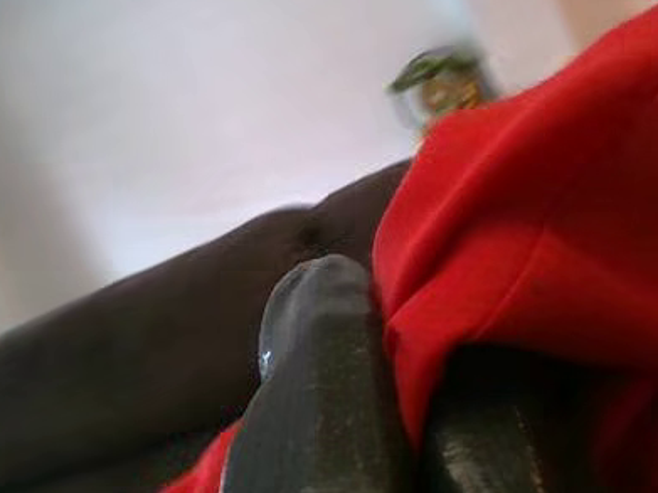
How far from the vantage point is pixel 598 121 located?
0.062 meters

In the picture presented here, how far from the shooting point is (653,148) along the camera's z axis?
61 mm

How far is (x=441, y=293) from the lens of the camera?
6.2 centimetres

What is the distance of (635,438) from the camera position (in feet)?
0.219

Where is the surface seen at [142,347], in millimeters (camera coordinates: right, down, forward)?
(-237, 128, 871)

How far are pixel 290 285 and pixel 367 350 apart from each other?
2.2cm

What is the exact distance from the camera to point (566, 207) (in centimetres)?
6.2

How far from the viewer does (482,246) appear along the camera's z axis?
0.207 ft

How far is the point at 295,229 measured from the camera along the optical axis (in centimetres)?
86.3

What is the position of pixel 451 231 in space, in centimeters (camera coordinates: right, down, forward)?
(1.2, -0.1, 6.6)

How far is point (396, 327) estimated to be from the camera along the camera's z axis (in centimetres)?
6.2

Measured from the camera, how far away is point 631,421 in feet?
0.212

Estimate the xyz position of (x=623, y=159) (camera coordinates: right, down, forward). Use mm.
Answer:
(27, -8, 61)
